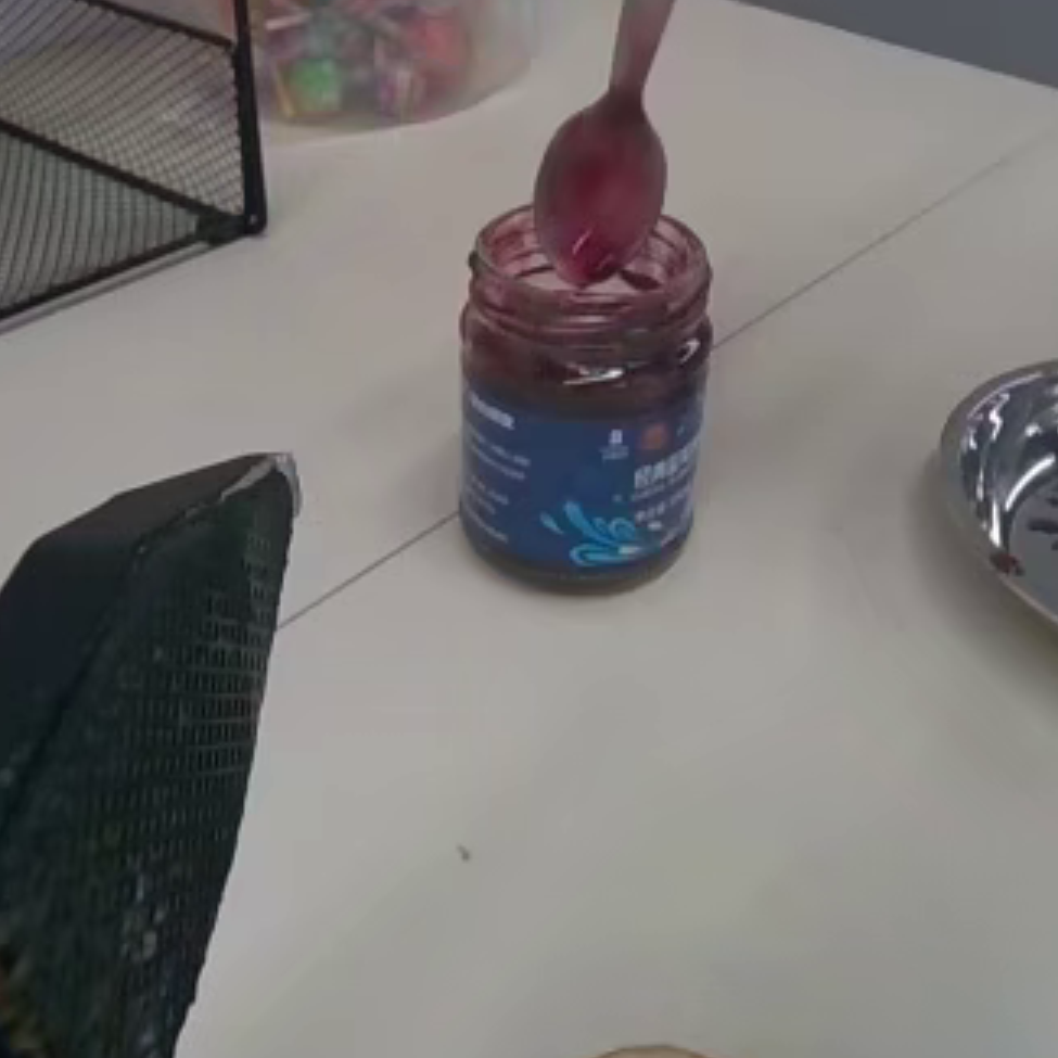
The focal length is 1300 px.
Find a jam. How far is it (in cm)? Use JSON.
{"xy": [587, 402], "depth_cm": 27.2}
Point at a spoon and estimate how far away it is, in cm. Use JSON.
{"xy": [613, 131], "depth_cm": 26.8}
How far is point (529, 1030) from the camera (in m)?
0.213
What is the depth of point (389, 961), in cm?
22.3
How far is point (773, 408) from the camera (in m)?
0.380
